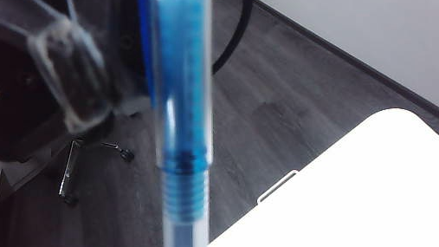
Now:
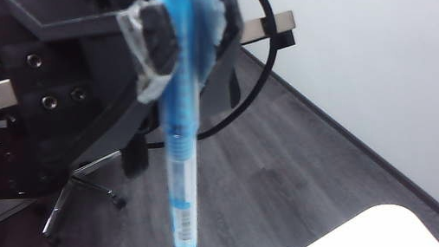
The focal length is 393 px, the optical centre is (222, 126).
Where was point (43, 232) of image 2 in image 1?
[60, 194]
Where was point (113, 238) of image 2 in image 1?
[128, 190]
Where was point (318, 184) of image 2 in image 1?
[319, 109]
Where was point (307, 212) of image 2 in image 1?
[312, 138]
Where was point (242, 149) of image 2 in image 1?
[241, 87]
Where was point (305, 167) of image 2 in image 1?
[305, 95]
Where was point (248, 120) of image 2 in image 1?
[242, 57]
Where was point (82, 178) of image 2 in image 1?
[87, 138]
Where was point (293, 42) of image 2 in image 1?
moved
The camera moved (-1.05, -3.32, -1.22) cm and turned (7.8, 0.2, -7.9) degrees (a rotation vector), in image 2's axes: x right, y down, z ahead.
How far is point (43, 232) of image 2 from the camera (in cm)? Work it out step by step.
Match in image 1: (60, 194)
Lens distortion: small
Without the rotation = (60, 194) rotated by (-7.8, -0.2, 7.9) degrees = (42, 227)
Disparity in y = 227 − 232 = -5 px, too small to triangulate
Depth by eye ≈ 236.0 cm
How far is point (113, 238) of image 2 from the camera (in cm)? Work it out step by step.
Match in image 1: (128, 190)
Lens distortion: small
Without the rotation = (128, 190) rotated by (-7.8, -0.2, 7.9) degrees = (112, 232)
Disparity in y = 232 − 238 = -6 px, too small to triangulate
Depth by eye ≈ 210.8 cm
